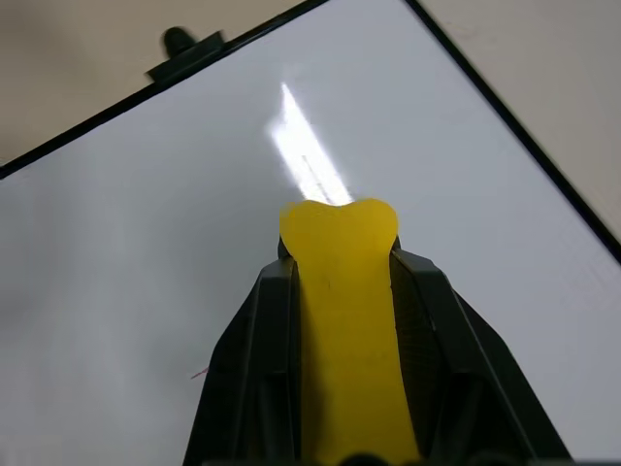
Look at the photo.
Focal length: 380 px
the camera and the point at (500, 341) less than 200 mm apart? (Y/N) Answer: Y
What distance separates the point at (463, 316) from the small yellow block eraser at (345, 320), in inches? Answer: 1.1 in
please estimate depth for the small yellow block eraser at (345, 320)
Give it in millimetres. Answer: 89 mm
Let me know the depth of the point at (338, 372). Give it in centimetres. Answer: 8.4 cm
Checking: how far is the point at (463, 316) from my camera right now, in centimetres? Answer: 7.0 cm
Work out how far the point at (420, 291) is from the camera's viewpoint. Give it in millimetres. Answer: 76 mm
